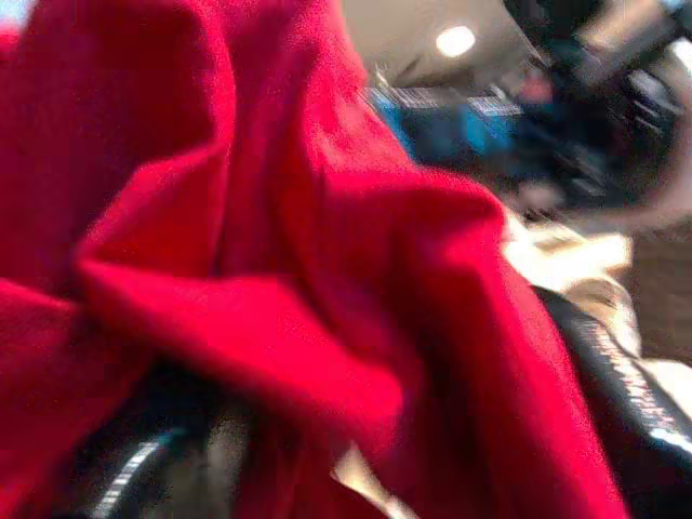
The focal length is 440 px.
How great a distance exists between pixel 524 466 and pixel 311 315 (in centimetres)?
3.4

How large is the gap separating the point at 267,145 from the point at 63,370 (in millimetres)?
45

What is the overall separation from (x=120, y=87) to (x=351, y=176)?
0.04 metres

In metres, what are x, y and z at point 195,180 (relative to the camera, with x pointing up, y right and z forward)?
(0.011, -0.022, 0.064)

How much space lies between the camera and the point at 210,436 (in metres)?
0.07

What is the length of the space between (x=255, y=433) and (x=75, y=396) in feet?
0.09

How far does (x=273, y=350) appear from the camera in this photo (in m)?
0.06

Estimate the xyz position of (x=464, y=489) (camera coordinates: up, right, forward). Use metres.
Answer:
(-0.033, 0.016, 0.062)

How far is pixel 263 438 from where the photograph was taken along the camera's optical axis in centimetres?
7.1

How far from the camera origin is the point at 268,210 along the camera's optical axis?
0.230 feet

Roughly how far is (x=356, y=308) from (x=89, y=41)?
0.06m

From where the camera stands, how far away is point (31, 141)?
0.217 feet

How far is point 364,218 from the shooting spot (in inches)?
2.50

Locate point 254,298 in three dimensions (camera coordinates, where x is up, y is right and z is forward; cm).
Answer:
(-0.6, -1.3, 6.2)

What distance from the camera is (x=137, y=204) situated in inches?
2.37

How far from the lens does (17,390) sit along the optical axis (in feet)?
0.20

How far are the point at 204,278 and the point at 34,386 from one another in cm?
2.7

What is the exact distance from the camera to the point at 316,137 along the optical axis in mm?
68
